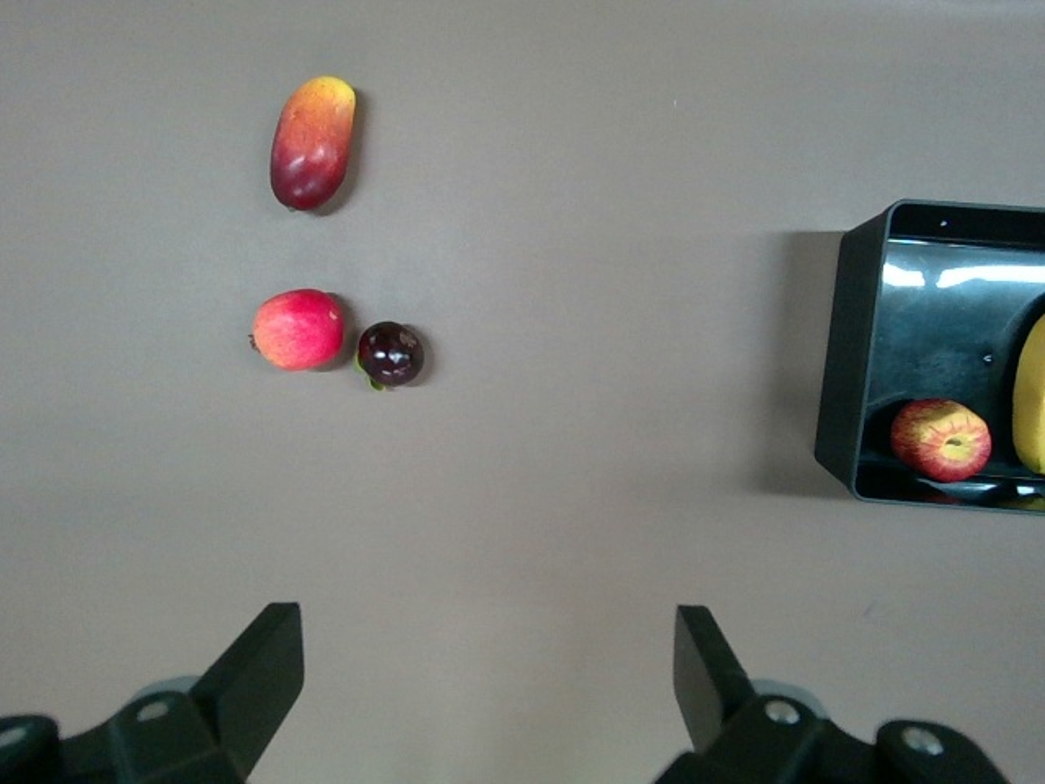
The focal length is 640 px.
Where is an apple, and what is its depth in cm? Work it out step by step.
Location: (939, 440)
Opposite edges: (919, 471), (965, 406)
Size in the image = sqrt((965 - 919)^2 + (471 - 406)^2) = 80 px
Physical size ≈ 6.8 cm
Distance from the camera = focal length * physical size / size in the image = 640 * 6.8 / 80 = 54.4 cm
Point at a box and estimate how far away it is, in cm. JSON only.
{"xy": [843, 350], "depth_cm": 55.6}
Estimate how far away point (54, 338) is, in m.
0.639
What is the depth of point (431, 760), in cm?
67.4
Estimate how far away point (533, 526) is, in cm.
63.7
